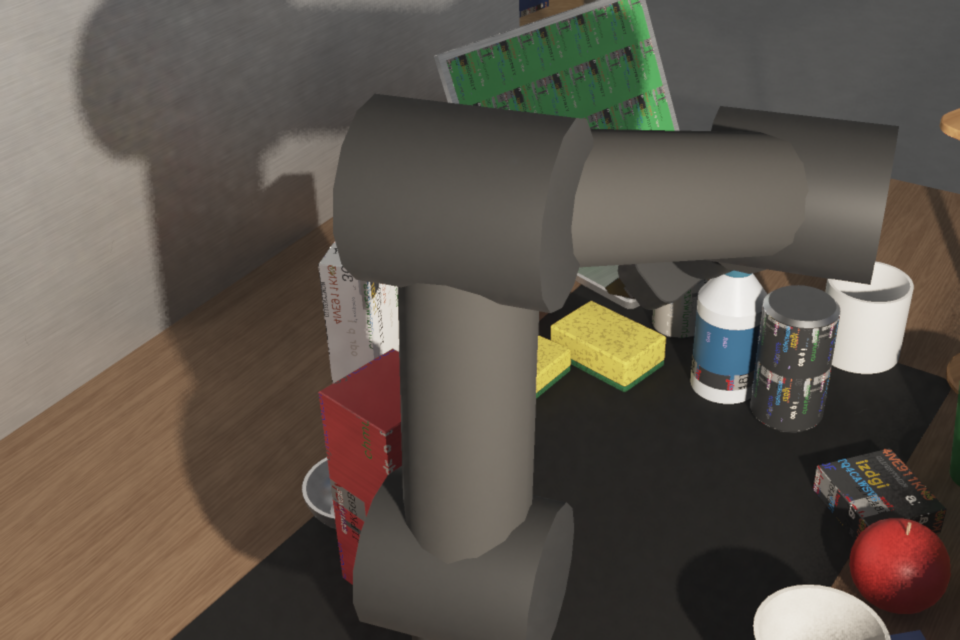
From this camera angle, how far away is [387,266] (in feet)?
1.954

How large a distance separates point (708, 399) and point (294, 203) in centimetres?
54.2

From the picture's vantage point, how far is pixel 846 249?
0.703 metres

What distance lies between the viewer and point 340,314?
39.08 inches

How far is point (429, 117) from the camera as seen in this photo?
58.4cm

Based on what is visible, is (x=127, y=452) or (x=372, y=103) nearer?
(x=372, y=103)

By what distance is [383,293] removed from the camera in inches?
39.95

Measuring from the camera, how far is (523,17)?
2861 mm

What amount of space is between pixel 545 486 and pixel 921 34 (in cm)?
387.1

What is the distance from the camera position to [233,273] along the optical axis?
4.305 feet

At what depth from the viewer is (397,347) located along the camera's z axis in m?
1.074

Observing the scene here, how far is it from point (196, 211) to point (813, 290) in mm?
627

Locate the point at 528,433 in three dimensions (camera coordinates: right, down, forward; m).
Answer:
(0.027, 0.064, 0.661)

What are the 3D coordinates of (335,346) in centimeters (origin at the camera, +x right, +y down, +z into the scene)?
(-12.4, 2.3, 101.3)

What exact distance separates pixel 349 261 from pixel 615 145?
15.6cm

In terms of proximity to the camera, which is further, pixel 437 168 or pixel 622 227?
pixel 622 227

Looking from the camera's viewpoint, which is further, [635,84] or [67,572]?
[635,84]
